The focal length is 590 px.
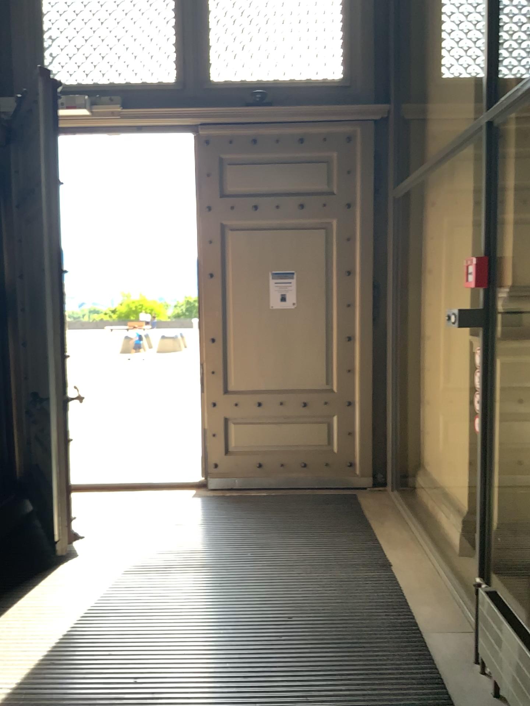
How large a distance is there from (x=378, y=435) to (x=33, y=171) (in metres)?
3.23

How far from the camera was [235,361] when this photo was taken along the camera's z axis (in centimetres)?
478

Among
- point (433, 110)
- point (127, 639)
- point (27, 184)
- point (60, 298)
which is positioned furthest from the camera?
point (27, 184)

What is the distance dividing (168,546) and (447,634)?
1741 millimetres

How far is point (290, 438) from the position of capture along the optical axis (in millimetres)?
4824

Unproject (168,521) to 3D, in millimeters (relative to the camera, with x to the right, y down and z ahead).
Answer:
(-666, 1228, 4129)

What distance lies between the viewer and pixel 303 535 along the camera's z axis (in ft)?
12.6

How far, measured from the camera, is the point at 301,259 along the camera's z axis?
4707mm

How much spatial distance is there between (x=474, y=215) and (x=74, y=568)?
2.92m

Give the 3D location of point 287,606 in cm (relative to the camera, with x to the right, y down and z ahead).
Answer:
(12, 131, 297)

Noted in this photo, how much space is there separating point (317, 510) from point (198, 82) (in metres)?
3.37

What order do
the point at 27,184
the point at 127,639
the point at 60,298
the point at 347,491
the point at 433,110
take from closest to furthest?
the point at 127,639 < the point at 60,298 < the point at 433,110 < the point at 27,184 < the point at 347,491

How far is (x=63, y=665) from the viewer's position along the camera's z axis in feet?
8.33

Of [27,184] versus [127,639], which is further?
[27,184]

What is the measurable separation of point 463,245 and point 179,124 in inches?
92.8

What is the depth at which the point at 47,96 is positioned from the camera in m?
3.42

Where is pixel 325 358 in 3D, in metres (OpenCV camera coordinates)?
(0.50, 0.11, 4.77)

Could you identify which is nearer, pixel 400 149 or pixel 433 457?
pixel 433 457

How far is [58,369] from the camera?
3.57 m

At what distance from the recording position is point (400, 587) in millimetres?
3148

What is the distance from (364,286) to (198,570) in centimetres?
245

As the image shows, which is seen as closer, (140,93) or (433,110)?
(433,110)

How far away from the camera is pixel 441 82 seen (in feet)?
12.7
